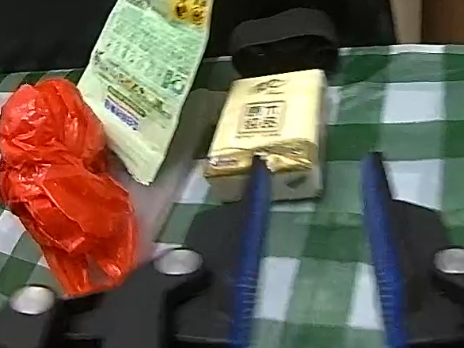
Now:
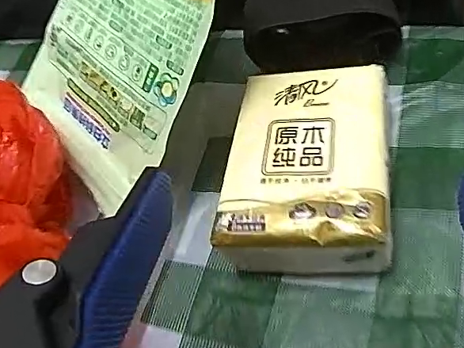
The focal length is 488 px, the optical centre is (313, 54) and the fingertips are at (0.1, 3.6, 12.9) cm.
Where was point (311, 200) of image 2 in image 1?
[267, 146]
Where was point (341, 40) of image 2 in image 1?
[297, 55]
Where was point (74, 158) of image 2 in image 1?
[111, 139]
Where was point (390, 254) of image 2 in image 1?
[319, 183]
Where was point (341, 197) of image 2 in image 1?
[286, 144]
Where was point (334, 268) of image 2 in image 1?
[283, 195]
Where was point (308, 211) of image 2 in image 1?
[265, 152]
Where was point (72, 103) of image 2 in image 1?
[111, 102]
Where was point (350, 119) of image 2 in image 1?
[296, 100]
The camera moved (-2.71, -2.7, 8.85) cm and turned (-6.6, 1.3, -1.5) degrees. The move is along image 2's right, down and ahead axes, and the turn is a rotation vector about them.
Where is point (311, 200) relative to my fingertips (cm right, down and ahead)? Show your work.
Match in image 1: (267, 146)
Lens distortion: small
With the camera's turn undone = (267, 146) rotated by (6.6, -1.3, 1.5) degrees = (255, 88)
Shift in y = 88 − 200 = -112 px
Pixels from centre = 88 − 54 = 34 px
Depth = (focal length × move down − pixels from centre × move ahead) / shift = (488 × (-2.7) − 34 × 8.85) / (-112) = (-1317.6 − 300.9) / (-112) = -1618.5 / (-112) = 14.5 cm
Right of the camera ≈ -0.1 cm
Down from the camera ≈ 4.5 cm
Offset = (right, down, depth) − fingertips = (-0.1, 4.5, 14.5) − (0.1, 3.6, 12.9) = (-0.2, 0.9, 1.6) cm
If I closed now, would that point be between the fingertips? maybe
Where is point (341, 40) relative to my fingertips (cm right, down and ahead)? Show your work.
Match in image 1: (297, 55)
Lens distortion: small
With the camera's turn undone = (297, 55) rotated by (6.6, -1.3, 1.5) degrees = (286, -2)
Shift in x = 286 − 341 = -55 px
Pixels from centre = 286 − 313 = -27 px
Depth = (focal length × move right − pixels from centre × move ahead) / shift = (488 × (-2.71) − (-27) × 8.85) / (-55) = (-1322.48 − (-238.95)) / (-55) = -1083.53 / (-55) = 19.7 cm
Right of the camera = (x − centre x) × depth / focal length = (341 − 313) × 19.7 / 488 = 1.1 cm
Down from the camera = (y − centre y) × depth / focal length = (40 − 54) × 19.7 / 488 = -0.6 cm
Offset = (right, down, depth) − fingertips = (1.1, -0.6, 19.7) − (0.1, 3.6, 12.9) = (1.0, -4.2, 6.8) cm
If I closed now, would that point be between the fingertips? no
